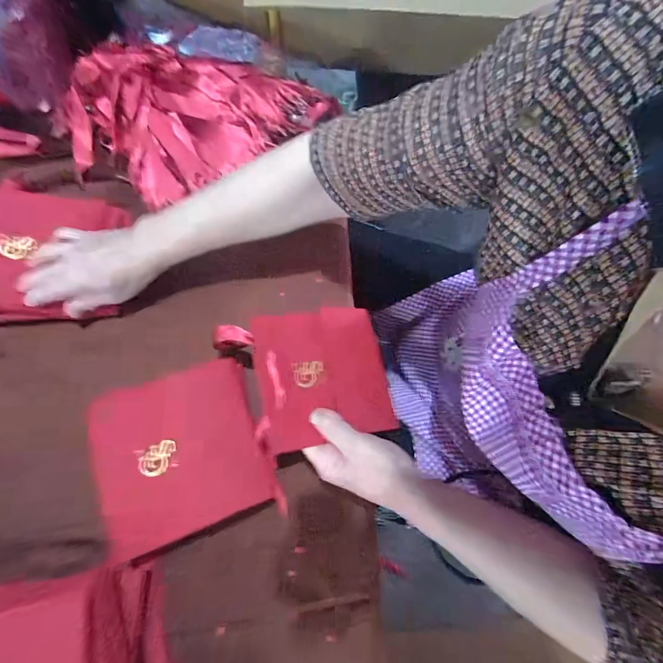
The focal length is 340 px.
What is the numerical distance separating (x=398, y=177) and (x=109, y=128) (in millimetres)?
455

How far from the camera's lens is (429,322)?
0.474 m

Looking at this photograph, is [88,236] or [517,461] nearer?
[517,461]

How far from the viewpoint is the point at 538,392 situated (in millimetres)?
257

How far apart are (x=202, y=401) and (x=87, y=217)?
283mm

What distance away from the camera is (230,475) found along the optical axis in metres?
0.315

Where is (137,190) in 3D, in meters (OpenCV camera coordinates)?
(-0.263, -0.191, 0.459)

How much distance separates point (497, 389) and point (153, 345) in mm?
362

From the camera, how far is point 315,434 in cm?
32.3

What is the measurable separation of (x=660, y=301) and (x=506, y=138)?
0.124 metres

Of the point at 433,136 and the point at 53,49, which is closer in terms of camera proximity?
the point at 433,136

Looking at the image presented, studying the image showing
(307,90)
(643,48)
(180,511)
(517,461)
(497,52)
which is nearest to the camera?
(643,48)

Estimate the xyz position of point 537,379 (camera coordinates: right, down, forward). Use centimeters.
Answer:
(16.0, 3.7, 26.2)

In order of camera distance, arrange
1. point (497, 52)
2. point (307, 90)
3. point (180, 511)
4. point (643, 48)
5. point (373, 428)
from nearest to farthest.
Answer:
point (643, 48), point (497, 52), point (180, 511), point (373, 428), point (307, 90)

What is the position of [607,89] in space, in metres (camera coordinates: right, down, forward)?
(0.132, -0.115, 0.161)

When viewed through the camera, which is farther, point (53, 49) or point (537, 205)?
point (53, 49)

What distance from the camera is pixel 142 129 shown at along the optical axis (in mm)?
456

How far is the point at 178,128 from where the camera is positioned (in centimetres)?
44.2

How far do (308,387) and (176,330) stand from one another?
6.81 inches

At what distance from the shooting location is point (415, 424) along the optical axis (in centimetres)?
42.6

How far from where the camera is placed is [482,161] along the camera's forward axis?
227mm

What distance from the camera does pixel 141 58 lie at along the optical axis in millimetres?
457

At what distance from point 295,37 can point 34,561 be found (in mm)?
788
